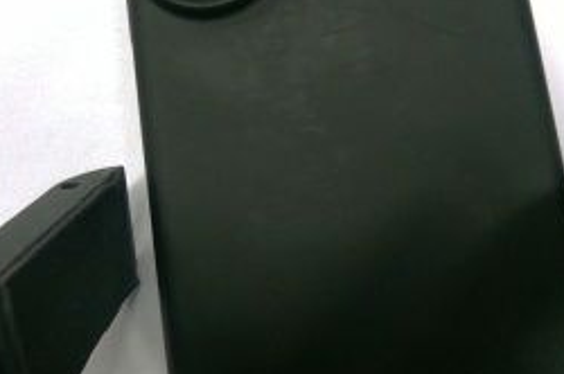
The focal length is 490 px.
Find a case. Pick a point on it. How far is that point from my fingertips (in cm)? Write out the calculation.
Where the fingertips would meet: at (353, 183), depth ≈ 11.4 cm
Case: at (353, 50), depth ≈ 8.8 cm
Ahead = object depth − fingertip depth = 8.8 − 11.4 = -2.6 cm
Right of the fingertips ≈ -0.2 cm
Down from the fingertips ≈ -2.5 cm
Distance = √(ahead² + right² + down²) = √((-2.6)² + (-0.2)² + (-2.5)²) = 3.6 cm
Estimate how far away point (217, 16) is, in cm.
9.1
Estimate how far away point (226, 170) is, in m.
0.09
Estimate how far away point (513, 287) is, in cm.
8.2
